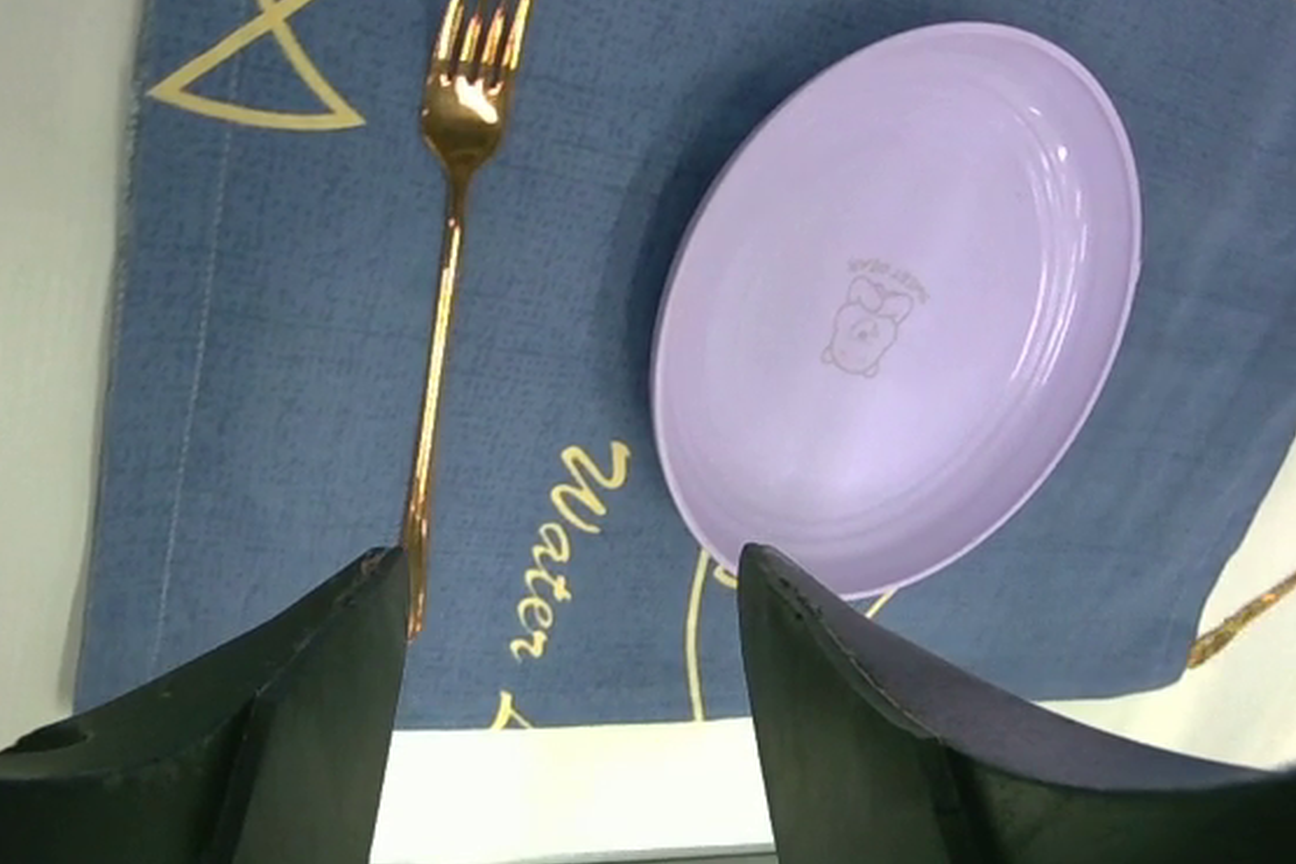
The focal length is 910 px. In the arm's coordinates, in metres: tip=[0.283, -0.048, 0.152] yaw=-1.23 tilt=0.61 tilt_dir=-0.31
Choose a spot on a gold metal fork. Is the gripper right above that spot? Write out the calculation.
Gold metal fork: pixel (476, 50)
Where the gripper would land: (392, 348)
Offset right in the image ≈ 0.027 m
Offset up in the image ≈ 0.080 m
Image right, in the arm's axes = (cos(yaw), sin(yaw)) = (cos(-1.23), sin(-1.23)) = (0.334, -0.942)
Image up, in the arm's axes = (-sin(yaw), cos(yaw)) = (0.942, 0.334)
Move = offset right × image right + offset up × image up = 0.027 × (0.334, -0.942) + 0.080 × (0.942, 0.334) = (0.084, 0.001) m
New position = tip + move = (0.283, -0.048) + (0.084, 0.001) = (0.367, -0.047) m
Distance to move = √(0.084² + 0.001²) = 0.084 m
Lined up (within 0.02 m)? 0.084 ≥ 0.02, so no
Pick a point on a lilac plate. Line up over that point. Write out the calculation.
Lilac plate: pixel (896, 306)
Where the gripper would land: (392, 348)
Offset right in the image ≈ 0.181 m
Offset up in the image ≈ -0.005 m (measured in the arm's xy plane; from this camera angle, the point appears above the landing spot)
Image right, in the arm's axes = (cos(yaw), sin(yaw)) = (cos(-1.23), sin(-1.23)) = (0.334, -0.942)
Image up, in the arm's axes = (-sin(yaw), cos(yaw)) = (0.942, 0.334)
Move = offset right × image right + offset up × image up = 0.181 × (0.334, -0.942) + (-0.005) × (0.942, 0.334) = (0.056, -0.172) m
New position = tip + move = (0.283, -0.048) + (0.056, -0.172) = (0.339, -0.220) m
Distance to move = √(0.056² + (-0.172)²) = 0.181 m
Lined up before the move (within 0.02 m)? 0.181 ≥ 0.02, so no
